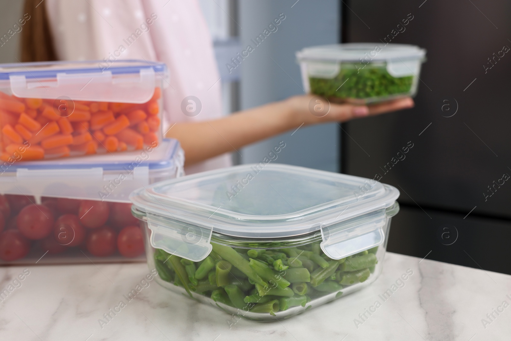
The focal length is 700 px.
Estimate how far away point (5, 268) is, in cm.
63.8
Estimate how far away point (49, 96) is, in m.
0.642
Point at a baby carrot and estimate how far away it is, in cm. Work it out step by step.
Location: (26, 151)
Edges: (5, 148), (44, 154)
Size in pixels = √((44 − 5)² + (154 − 148)²) = 39 px
Real size ≈ 3.6 cm
Depth = focal length × real size ÷ size in pixels = 700 × 3.6 ÷ 39 = 64.6 cm
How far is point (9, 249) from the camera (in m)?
0.638
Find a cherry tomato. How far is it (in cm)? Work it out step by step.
Location: (35, 221)
Edges: (16, 222), (54, 220)
Size in pixels = √((54 − 16)² + (222 − 220)²) = 38 px
Real size ≈ 3.5 cm
Depth = focal length × real size ÷ size in pixels = 700 × 3.5 ÷ 38 = 64.5 cm
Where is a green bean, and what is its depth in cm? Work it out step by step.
Location: (237, 262)
Edges: (211, 243), (267, 286)
Size in pixels = √((267 − 211)² + (286 − 243)²) = 71 px
Real size ≈ 5.2 cm
Depth = focal length × real size ÷ size in pixels = 700 × 5.2 ÷ 71 = 51.3 cm
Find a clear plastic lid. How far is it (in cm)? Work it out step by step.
Location: (264, 207)
Edges: (138, 207), (393, 201)
Size in pixels = √((393 − 138)² + (207 − 201)²) = 255 px
Real size ≈ 20.4 cm
Depth = focal length × real size ÷ size in pixels = 700 × 20.4 ÷ 255 = 56.0 cm
